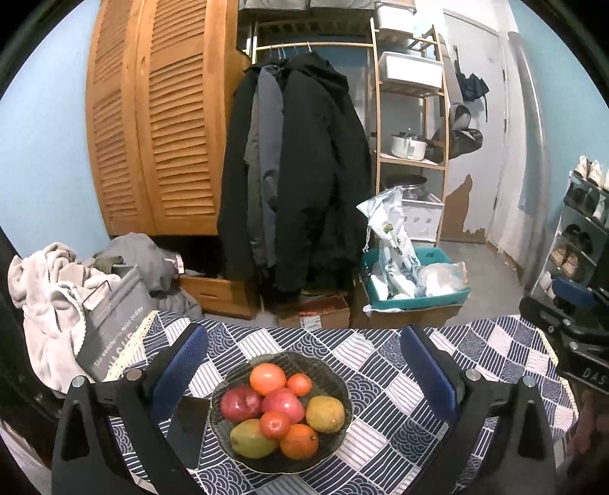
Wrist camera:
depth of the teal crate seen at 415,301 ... 62 cm
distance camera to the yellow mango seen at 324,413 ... 29 cm
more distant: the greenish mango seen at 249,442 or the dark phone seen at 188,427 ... the dark phone
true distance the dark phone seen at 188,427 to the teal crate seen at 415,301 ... 65 cm
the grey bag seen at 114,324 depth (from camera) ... 42 cm
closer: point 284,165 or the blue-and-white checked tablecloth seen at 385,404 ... the blue-and-white checked tablecloth seen at 385,404
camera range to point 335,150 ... 63 cm
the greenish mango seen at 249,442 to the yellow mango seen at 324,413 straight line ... 12 cm
